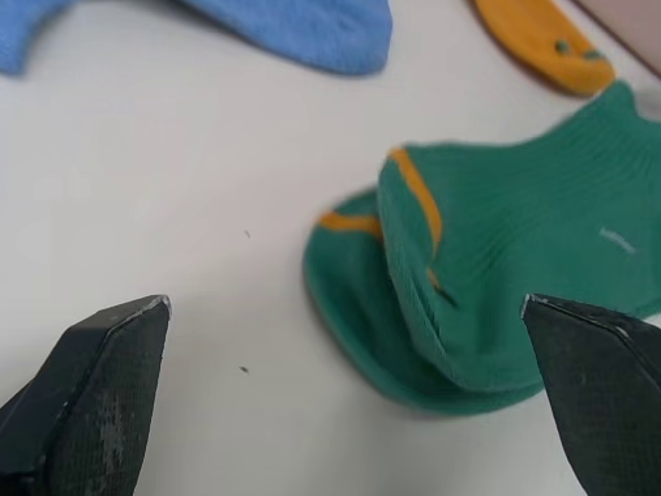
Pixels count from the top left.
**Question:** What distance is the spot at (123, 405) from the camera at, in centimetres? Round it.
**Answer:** About 7 centimetres.

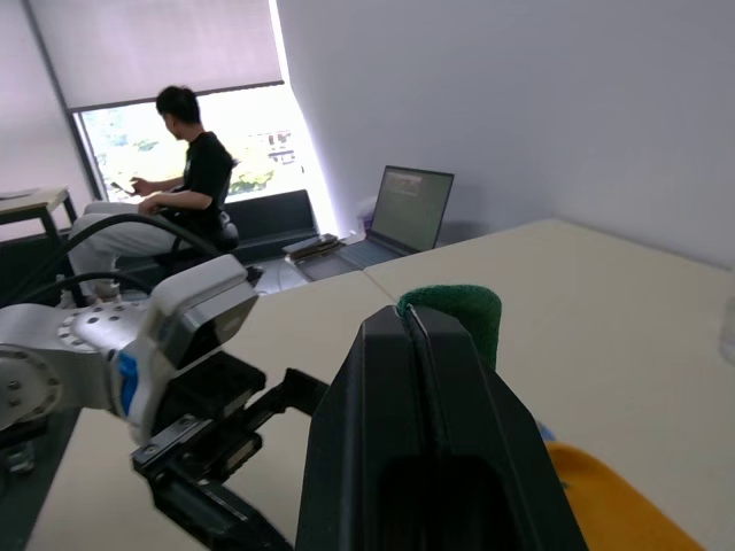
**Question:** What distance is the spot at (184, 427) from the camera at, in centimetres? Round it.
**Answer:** About 21 centimetres.

